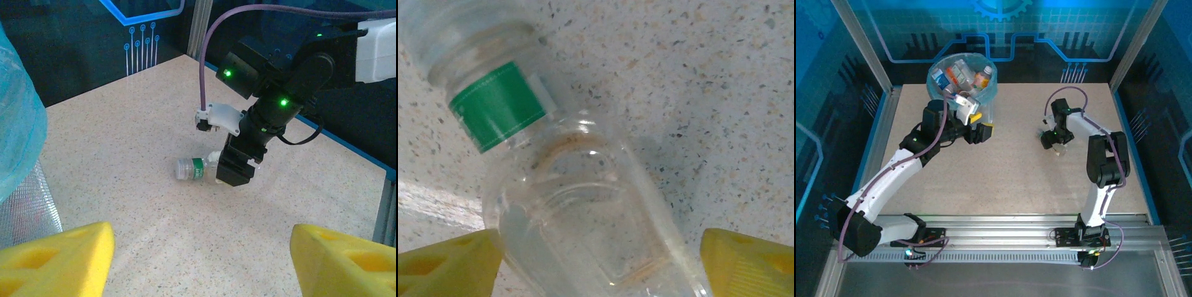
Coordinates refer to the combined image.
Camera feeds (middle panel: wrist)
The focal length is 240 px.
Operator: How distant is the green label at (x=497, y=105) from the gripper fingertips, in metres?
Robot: Looks like 0.061 m.
